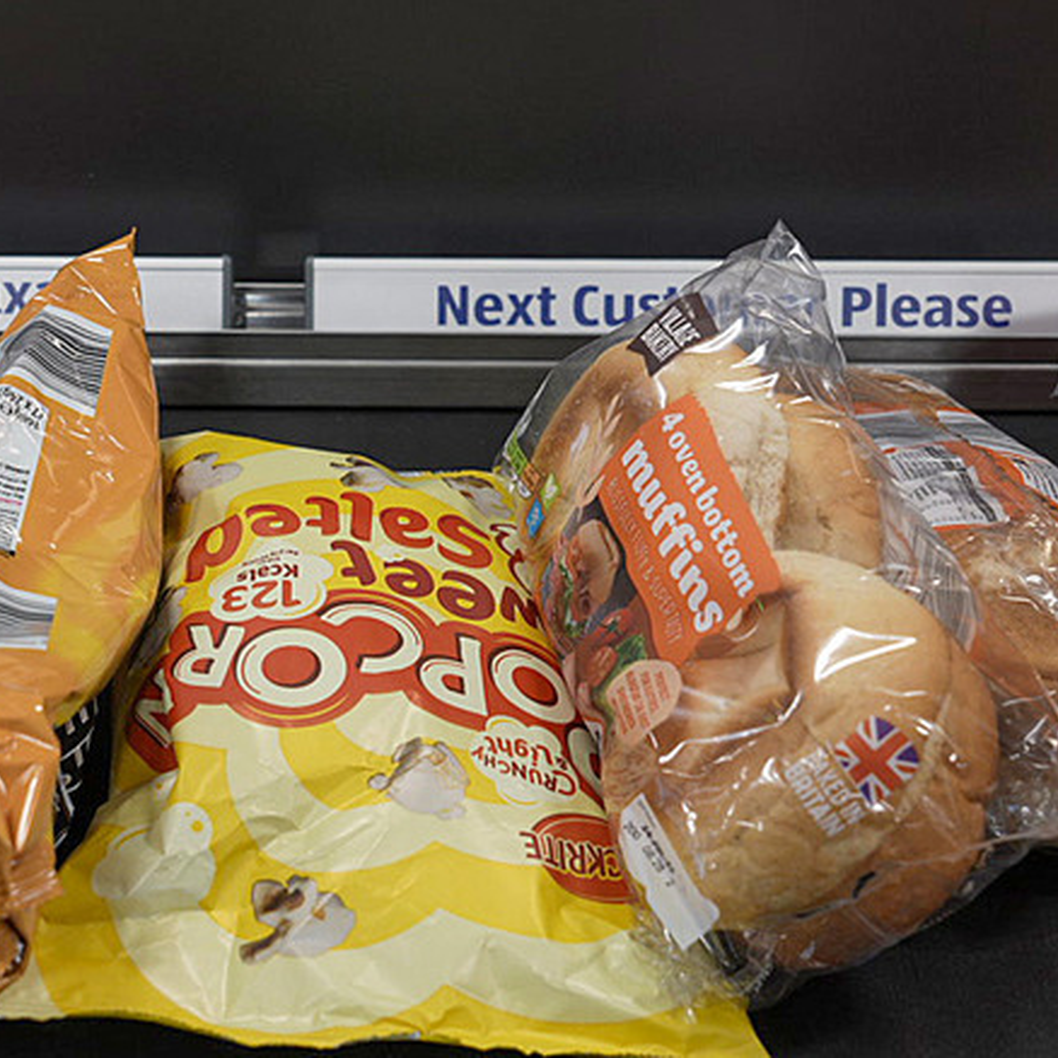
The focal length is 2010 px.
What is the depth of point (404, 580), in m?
0.639
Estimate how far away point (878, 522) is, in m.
0.576
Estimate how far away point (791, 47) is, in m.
0.850
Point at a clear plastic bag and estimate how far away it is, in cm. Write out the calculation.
Location: (776, 641)
Edge pixels: (646, 315), (892, 938)
Apparent span = sqrt((892 - 646)^2 + (938 - 315)^2) = 670 px
Physical span: about 18.5 cm
Depth = focal length * physical span / apparent span = 2010 * 18.5 / 670 = 55.5 cm
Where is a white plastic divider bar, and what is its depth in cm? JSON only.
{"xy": [655, 281], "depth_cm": 86.7}
